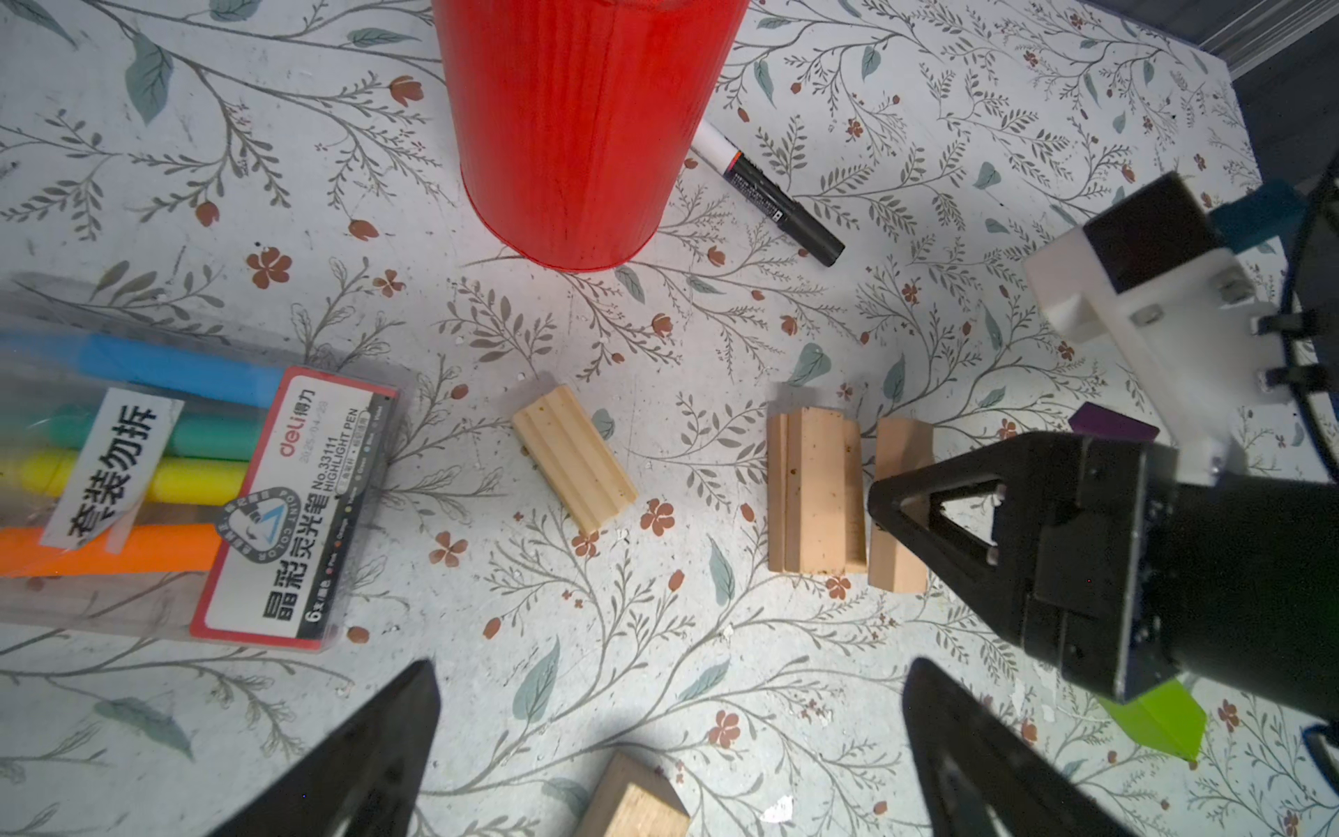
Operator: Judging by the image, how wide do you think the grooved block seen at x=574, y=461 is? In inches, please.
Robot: 1.2 inches
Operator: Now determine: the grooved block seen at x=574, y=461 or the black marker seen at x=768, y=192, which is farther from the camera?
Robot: the black marker
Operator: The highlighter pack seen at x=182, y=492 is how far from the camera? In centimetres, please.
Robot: 16.5 centimetres
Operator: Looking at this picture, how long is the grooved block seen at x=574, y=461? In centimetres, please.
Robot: 6.0 centimetres
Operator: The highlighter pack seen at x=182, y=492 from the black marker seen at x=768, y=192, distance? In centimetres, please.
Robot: 29.0 centimetres
